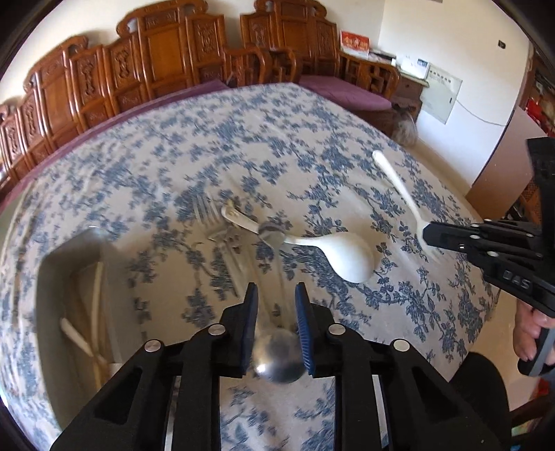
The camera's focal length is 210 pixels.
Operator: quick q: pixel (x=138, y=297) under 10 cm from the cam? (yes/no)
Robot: No
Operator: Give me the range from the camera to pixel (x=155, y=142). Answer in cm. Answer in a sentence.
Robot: The distance between the lens and pixel (x=155, y=142) is 34.7 cm.
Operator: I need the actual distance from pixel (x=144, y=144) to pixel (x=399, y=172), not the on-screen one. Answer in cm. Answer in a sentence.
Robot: The 3D distance between pixel (x=144, y=144) and pixel (x=399, y=172) comes to 49.2 cm.
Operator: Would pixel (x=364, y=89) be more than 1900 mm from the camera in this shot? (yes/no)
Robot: No
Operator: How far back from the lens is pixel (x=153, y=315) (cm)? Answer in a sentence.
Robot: From the lens, pixel (x=153, y=315) is about 16.9 cm away.
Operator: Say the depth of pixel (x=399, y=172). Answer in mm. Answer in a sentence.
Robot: Pixel (x=399, y=172) is at a depth of 321 mm.
